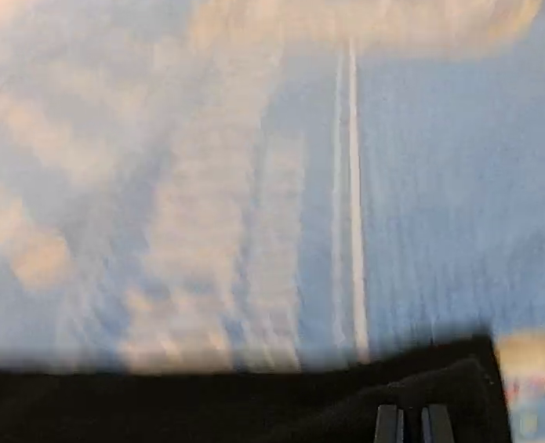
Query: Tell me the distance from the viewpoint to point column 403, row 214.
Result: 211 mm
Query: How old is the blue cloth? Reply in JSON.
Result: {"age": null, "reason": "can't tell from the photo"}
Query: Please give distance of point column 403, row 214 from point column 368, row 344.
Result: 69 mm
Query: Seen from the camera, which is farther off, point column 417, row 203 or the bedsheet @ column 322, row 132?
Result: the bedsheet @ column 322, row 132
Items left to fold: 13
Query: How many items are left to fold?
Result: There are 13 items left to fold.
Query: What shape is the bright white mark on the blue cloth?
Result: It is a long, thin, nearly straight stripe.
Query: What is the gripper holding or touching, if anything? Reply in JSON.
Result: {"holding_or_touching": "black cloth"}
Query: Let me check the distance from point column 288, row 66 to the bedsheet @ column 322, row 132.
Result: 89 mm
